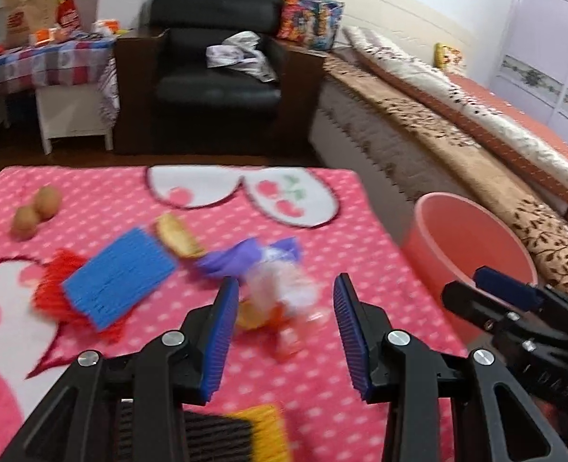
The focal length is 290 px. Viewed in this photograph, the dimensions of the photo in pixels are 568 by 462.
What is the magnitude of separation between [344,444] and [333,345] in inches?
3.49

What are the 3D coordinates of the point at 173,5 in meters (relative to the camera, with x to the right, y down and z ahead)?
(-0.600, -1.192, 1.149)

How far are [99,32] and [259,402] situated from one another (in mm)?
1512

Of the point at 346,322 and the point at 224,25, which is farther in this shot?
the point at 224,25

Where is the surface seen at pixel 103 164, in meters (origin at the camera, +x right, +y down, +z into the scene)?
(-0.800, -0.280, 1.098)

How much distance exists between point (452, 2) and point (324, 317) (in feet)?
8.913

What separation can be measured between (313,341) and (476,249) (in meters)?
0.367

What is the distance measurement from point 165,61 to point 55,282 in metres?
1.303

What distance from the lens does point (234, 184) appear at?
35.9cm

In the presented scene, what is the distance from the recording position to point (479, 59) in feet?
6.618

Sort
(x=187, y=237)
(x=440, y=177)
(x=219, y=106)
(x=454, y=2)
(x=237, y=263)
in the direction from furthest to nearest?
(x=454, y=2) > (x=219, y=106) > (x=440, y=177) > (x=187, y=237) > (x=237, y=263)

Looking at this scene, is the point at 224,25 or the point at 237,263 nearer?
the point at 237,263

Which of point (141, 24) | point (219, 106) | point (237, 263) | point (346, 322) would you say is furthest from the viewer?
point (141, 24)

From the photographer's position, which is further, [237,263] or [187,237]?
[187,237]

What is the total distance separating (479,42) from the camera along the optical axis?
6.205 ft

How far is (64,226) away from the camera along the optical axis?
25.0 cm

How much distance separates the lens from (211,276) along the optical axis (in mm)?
247

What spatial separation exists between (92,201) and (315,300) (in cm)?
26.4

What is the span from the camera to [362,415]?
189 millimetres

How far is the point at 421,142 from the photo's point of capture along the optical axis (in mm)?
744

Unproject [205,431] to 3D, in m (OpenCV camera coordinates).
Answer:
(-0.046, 0.120, 0.141)

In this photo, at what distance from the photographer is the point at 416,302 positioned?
0.278 metres

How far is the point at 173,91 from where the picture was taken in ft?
3.383
